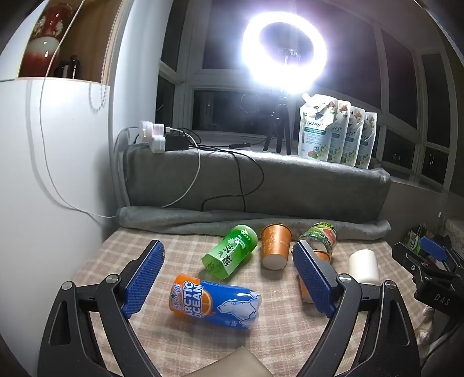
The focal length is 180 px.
Judging by the image, how wide do you think the green bottle at pixel 223,259 is? Tell me briefly.
roughly 54 millimeters

